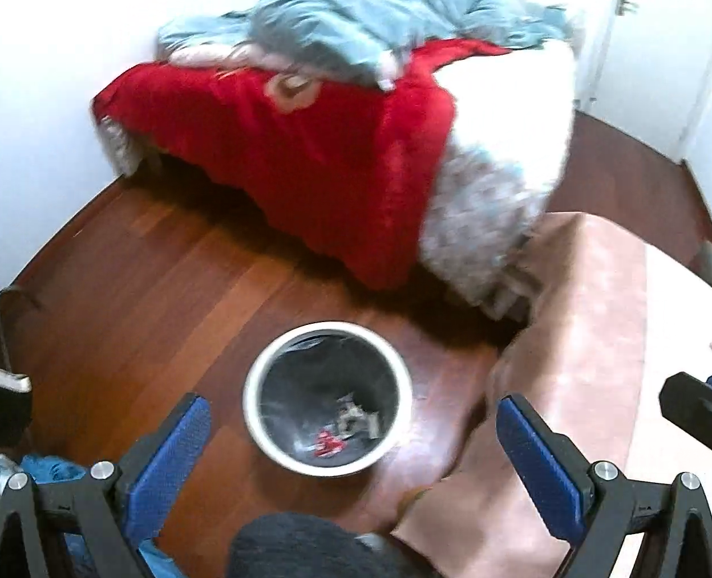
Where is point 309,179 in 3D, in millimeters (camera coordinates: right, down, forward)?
(-105, -249, 763)

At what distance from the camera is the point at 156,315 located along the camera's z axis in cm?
90.9

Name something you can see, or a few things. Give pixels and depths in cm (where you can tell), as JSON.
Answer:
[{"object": "round white-rimmed trash bin", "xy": [258, 363], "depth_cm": 53.8}, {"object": "pink cloth", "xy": [577, 340], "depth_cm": 37.2}, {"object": "dark fuzzy slipper", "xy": [315, 575]}, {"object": "red blanket", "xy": [304, 147], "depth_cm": 72.0}]

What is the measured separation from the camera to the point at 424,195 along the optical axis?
65.2cm

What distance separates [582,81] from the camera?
1.78 metres

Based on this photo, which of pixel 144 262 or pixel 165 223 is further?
pixel 165 223

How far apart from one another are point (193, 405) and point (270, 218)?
89.6 cm

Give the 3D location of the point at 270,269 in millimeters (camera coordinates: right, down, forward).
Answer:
(-251, -56, 1007)

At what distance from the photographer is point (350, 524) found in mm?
608

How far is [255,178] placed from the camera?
0.85 m

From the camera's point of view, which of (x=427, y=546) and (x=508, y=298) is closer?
(x=427, y=546)

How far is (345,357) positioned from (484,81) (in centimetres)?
79.7

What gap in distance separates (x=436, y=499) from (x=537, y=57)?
1614 millimetres

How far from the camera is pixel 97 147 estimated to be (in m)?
1.09

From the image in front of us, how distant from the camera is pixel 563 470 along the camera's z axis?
0.07m

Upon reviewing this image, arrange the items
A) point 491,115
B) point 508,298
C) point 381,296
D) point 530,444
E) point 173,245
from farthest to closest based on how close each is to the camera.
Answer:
point 173,245 > point 381,296 > point 508,298 > point 491,115 > point 530,444

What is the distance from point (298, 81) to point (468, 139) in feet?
1.33

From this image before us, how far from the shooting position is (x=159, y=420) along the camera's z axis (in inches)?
28.59
